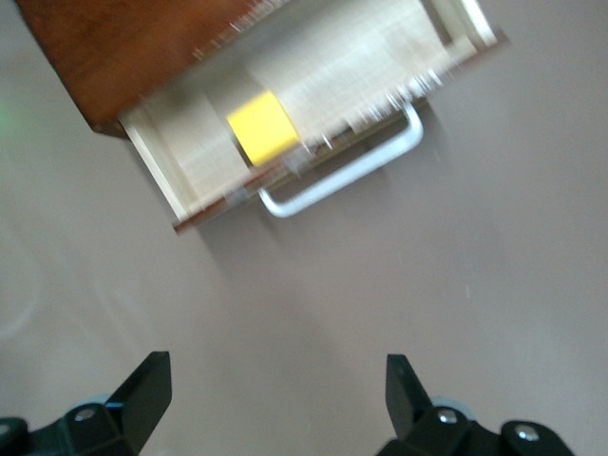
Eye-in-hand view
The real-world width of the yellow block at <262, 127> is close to 2 in.
